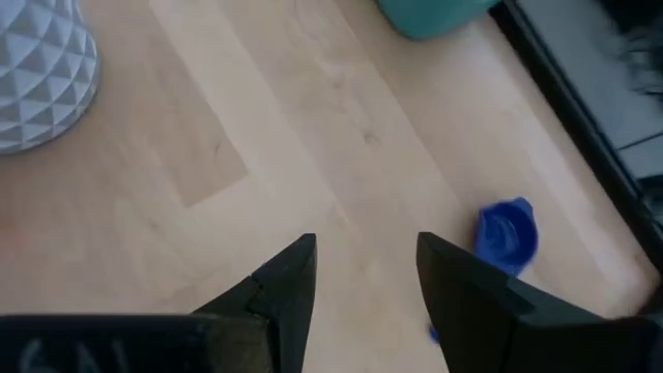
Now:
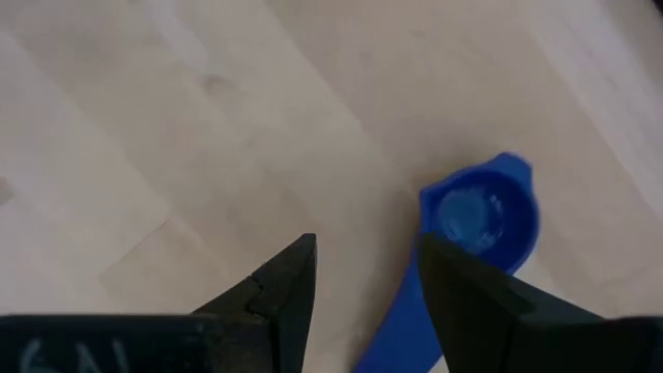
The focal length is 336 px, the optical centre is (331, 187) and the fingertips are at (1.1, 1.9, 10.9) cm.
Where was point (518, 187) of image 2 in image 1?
[527, 217]
